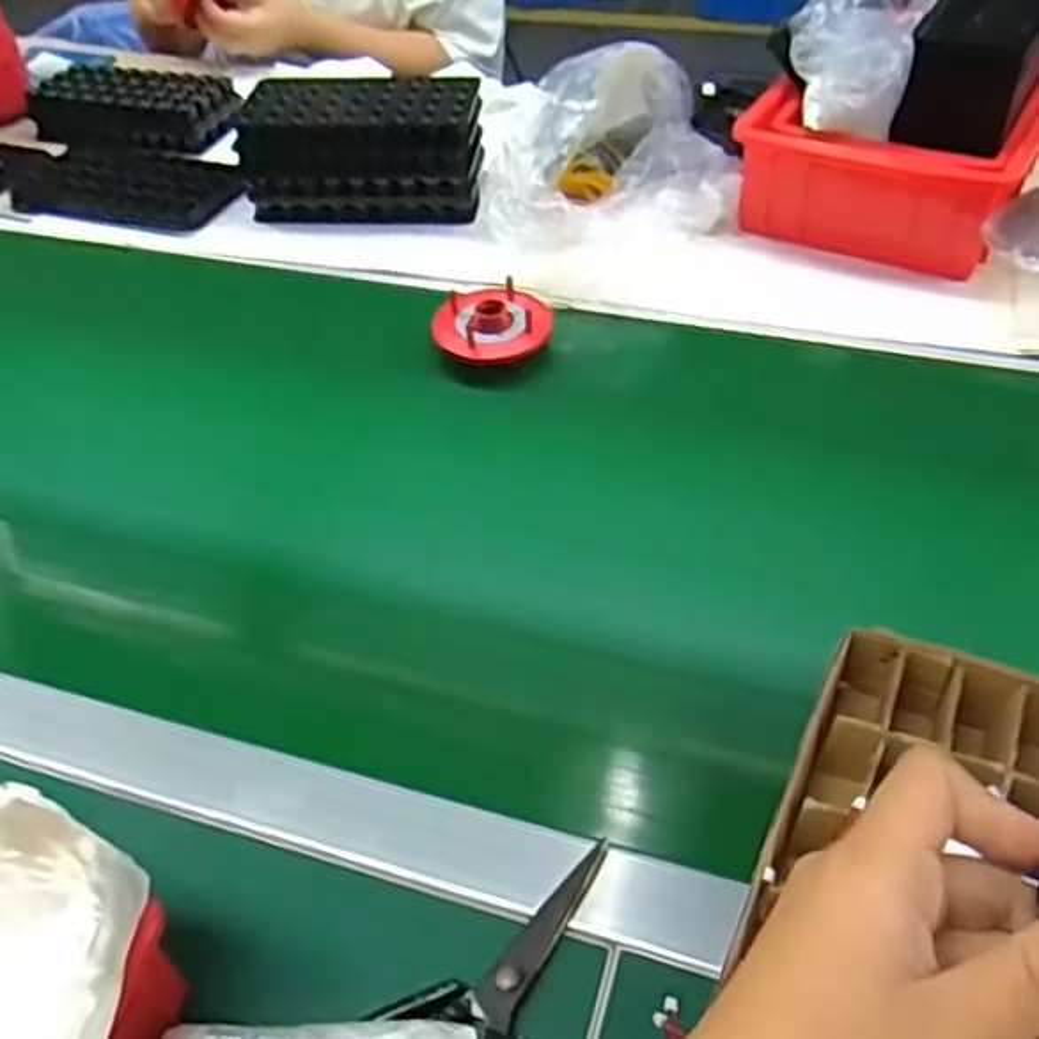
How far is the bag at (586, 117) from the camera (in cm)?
76.2
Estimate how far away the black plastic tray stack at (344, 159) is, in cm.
82.8
